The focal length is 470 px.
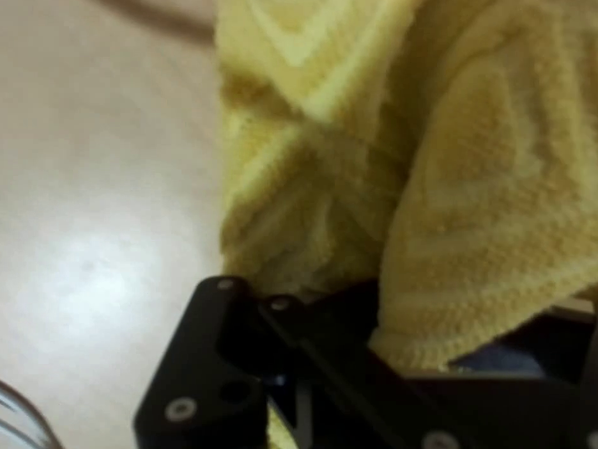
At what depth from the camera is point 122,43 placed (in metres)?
0.128

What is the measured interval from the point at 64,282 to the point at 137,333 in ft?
0.090

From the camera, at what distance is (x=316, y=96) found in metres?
0.128

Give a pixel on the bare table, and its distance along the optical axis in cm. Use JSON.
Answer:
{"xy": [107, 123], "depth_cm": 13.5}

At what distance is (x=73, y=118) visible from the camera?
133 mm

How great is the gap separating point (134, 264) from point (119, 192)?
0.077 feet

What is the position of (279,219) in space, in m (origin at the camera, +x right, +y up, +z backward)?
(-0.006, 0.002, -0.138)

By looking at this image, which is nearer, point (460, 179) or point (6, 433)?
point (460, 179)

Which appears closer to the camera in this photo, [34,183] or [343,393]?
[343,393]

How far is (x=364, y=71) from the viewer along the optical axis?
4.93 inches

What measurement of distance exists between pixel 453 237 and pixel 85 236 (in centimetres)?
10.6

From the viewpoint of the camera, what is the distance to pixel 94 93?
0.132m

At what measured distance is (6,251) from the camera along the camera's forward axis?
0.143 meters

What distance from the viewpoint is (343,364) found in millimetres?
88

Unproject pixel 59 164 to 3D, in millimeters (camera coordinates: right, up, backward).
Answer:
(-68, 17, -137)

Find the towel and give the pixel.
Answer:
(490, 187)

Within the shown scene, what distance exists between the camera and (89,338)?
15.5 centimetres

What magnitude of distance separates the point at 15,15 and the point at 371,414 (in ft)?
0.419

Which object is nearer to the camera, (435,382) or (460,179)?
(435,382)
